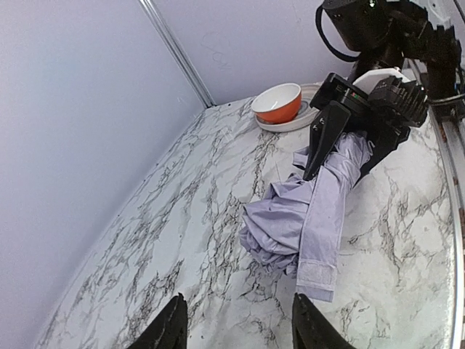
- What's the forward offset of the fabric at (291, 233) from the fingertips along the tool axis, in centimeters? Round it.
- 8 centimeters
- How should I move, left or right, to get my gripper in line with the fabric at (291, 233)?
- right
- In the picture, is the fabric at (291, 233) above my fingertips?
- yes
